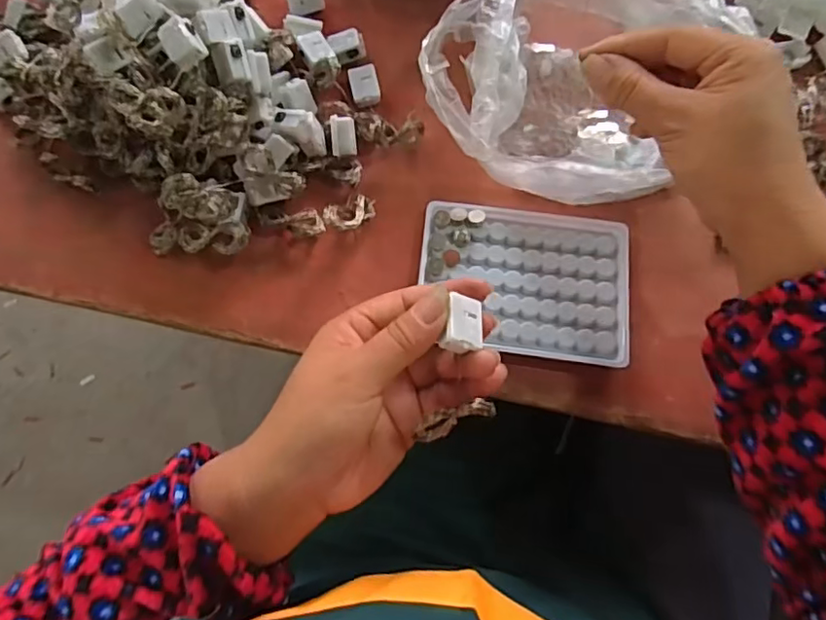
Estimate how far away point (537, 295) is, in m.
0.371
